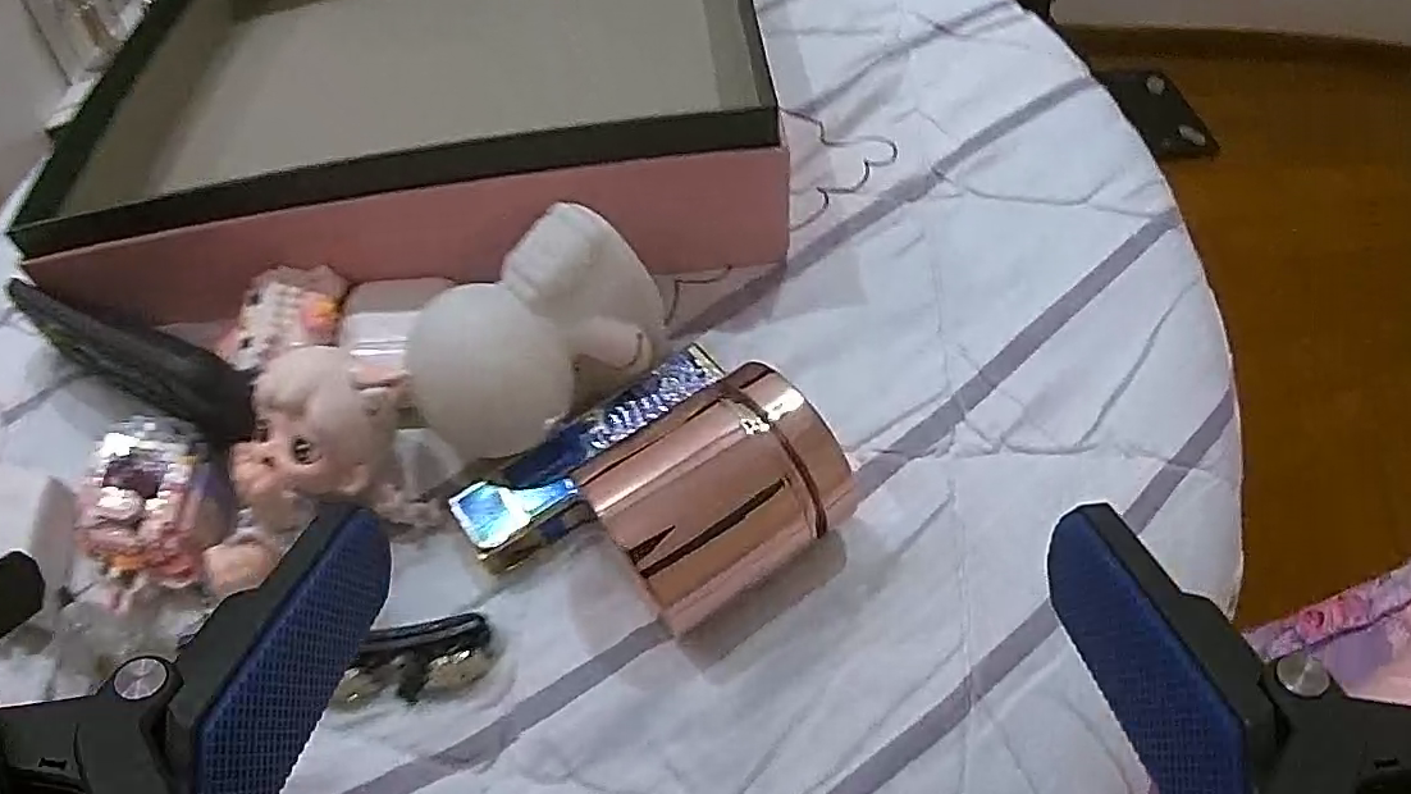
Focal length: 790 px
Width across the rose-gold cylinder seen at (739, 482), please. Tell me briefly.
That'd be about 5.1 cm.

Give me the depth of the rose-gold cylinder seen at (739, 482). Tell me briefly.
Somewhere near 16.4 cm.

